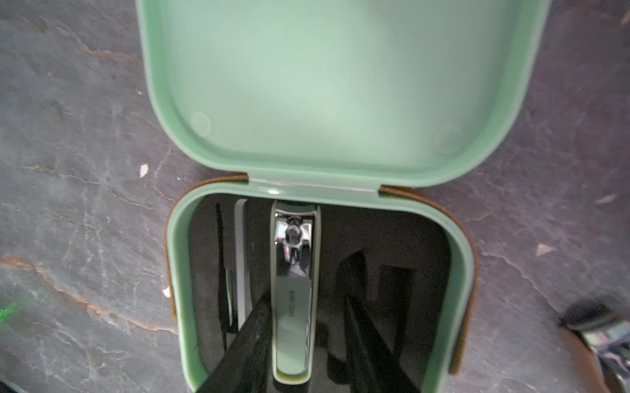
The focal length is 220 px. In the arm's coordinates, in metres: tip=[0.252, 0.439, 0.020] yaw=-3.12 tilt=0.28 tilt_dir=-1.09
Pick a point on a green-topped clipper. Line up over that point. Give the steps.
Green-topped clipper: pixel (295, 272)
Going straight down, the gripper lands at: (311, 316)
Error right in the picture ≈ -0.004 m
Error up in the picture ≈ 0.024 m
Picture right, in the arm's axes = (cos(yaw), sin(yaw)) = (cos(-3.12), sin(-3.12)) = (-1.000, -0.022)
Picture up, in the arm's axes = (-sin(yaw), cos(yaw)) = (0.022, -1.000)
Move = error right × picture right + error up × picture up = -0.004 × (-1.000, -0.022) + 0.024 × (0.022, -1.000) = (0.005, -0.024) m
New position = tip + move = (0.252, 0.439) + (0.005, -0.024) = (0.257, 0.415) m
Distance to move = √(0.005² + (-0.024)²) = 0.025 m
Lined up before moving (within 0.02 m)? 0.025 ≥ 0.02, so no
